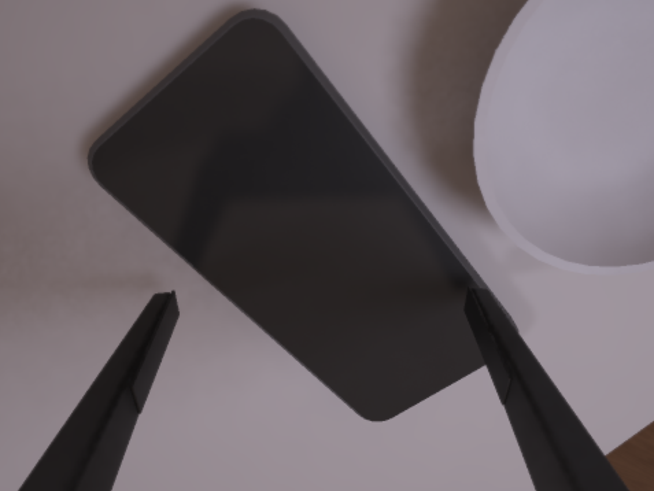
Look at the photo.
Query: What is the distance between the camera and the surface at <383, 63>? Report lengths in cm. A rough figure will do. Just the number.
Result: 13
Query: please estimate depth for the bowl at pixel <639, 91>
Report lengths in cm. A rough figure will do. Just the number.
Result: 13
Query: In the actual world, the phone at pixel <296, 217> is how far from the bowl at pixel <639, 91>? Report lengths in cm. A rough figure will do. Just the number.
Result: 11
Query: Of the surface at <645, 114> and the surface at <542, 360>, which lies nearer to the camera?
Result: surface at <645, 114>
